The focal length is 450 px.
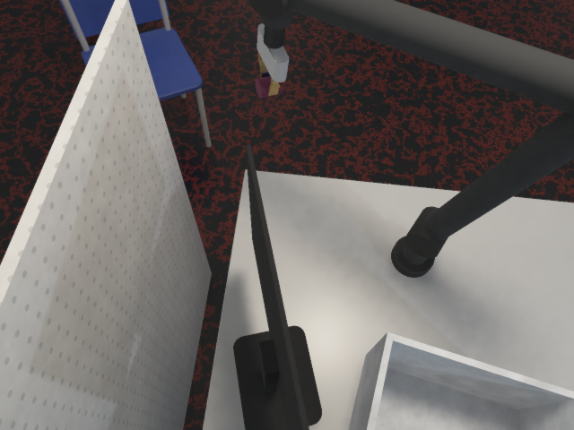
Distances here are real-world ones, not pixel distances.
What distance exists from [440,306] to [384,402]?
0.280m

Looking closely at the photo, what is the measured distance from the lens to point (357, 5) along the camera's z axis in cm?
68.4

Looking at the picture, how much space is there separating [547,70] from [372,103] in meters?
2.118

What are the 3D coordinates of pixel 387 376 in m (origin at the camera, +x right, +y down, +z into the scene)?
(0.232, 0.375, 1.020)

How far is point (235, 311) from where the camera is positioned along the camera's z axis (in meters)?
1.085

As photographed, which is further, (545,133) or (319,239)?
(319,239)

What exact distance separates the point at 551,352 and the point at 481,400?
23.1 cm

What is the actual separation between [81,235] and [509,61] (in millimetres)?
704

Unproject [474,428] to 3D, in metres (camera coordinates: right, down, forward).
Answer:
(0.420, 0.479, 0.971)

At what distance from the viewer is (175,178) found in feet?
4.245

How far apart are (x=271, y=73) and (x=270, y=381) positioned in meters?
0.605

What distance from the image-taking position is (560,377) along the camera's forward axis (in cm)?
103.2

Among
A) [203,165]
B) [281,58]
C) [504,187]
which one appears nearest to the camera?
[504,187]

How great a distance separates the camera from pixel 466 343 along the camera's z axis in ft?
3.493

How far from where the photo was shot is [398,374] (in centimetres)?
102.3

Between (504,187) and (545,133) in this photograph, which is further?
(504,187)

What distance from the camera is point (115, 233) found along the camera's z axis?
89.4cm

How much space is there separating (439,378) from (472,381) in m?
0.081

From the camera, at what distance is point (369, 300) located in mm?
1109

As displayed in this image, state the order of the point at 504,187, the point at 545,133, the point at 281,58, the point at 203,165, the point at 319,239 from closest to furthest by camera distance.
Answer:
the point at 545,133
the point at 504,187
the point at 281,58
the point at 319,239
the point at 203,165

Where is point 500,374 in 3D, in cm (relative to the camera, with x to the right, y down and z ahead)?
(40.5, 30.2, 82.0)

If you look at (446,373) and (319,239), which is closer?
(446,373)

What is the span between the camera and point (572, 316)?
1106 millimetres
